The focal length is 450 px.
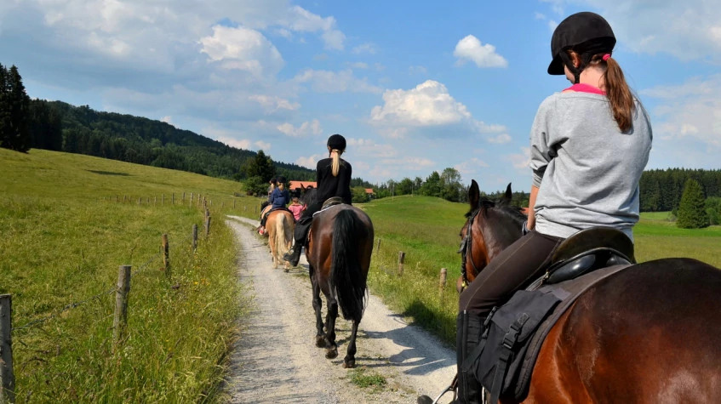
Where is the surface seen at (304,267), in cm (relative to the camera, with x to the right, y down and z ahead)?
(-186, 216, 1493)

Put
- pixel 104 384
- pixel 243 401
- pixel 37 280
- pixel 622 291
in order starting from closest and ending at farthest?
pixel 622 291, pixel 104 384, pixel 243 401, pixel 37 280

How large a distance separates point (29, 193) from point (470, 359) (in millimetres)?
49972

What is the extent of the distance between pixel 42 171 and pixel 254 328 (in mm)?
59146

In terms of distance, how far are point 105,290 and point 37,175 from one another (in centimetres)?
5305

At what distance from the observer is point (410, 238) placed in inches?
1314

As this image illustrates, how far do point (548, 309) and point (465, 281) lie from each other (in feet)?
7.53

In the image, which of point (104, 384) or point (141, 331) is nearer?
point (104, 384)

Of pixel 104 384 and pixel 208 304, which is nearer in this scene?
pixel 104 384

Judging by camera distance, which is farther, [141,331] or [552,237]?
[141,331]

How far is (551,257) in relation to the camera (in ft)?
8.59

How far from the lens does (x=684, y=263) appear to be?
6.18 feet

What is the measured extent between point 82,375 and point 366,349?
3836 millimetres

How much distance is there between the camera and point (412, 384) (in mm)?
5598

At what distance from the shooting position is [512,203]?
4.78 m

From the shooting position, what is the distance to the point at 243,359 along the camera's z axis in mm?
6176

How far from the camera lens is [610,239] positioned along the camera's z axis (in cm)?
240

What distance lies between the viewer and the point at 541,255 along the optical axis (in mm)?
2678

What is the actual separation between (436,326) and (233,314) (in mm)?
3550

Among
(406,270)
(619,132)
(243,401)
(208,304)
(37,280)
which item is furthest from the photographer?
(406,270)

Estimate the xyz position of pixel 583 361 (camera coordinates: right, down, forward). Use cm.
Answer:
(97, 69, 196)

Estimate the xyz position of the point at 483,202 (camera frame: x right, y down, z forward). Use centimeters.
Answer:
(121, 0, 445)

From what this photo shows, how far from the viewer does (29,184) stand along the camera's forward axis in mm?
46469
